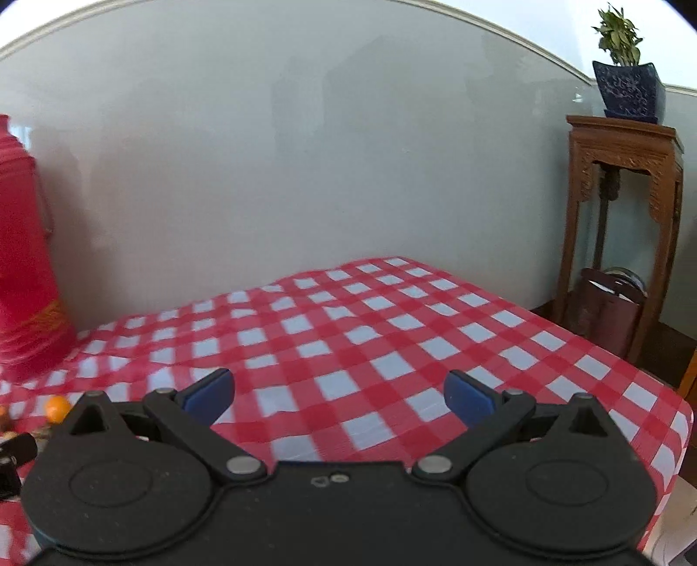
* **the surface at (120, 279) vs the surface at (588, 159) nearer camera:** The surface at (120, 279)
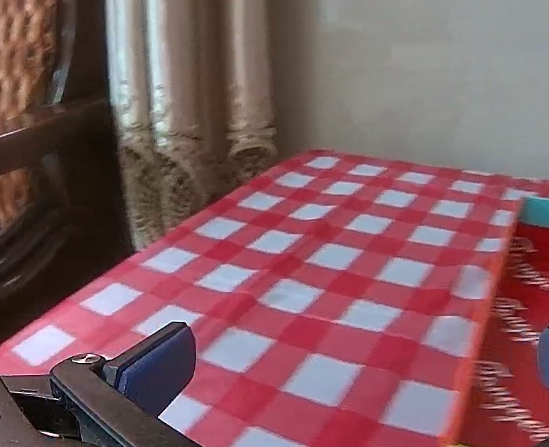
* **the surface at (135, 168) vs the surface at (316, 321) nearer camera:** The surface at (316, 321)
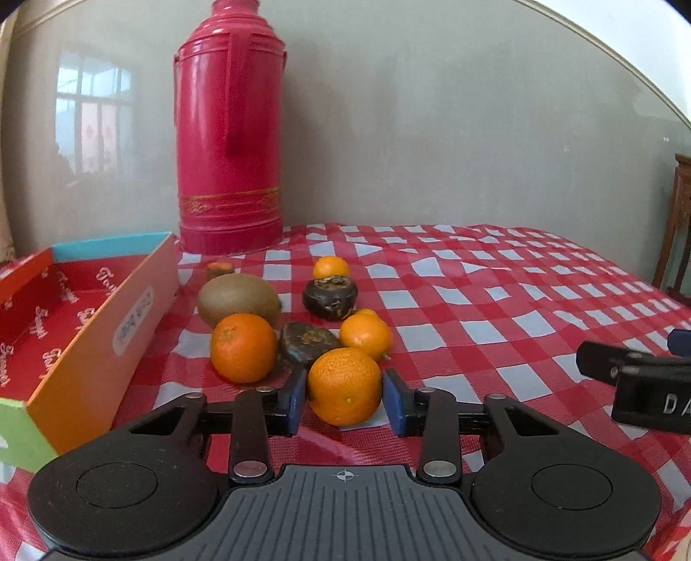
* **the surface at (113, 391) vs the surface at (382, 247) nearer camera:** The surface at (113, 391)
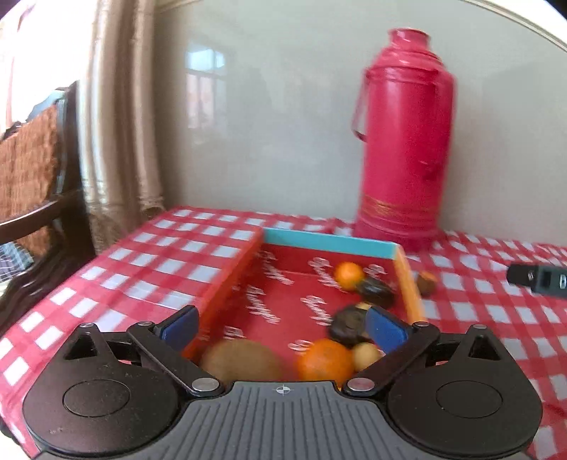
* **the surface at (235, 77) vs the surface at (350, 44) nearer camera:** The surface at (350, 44)
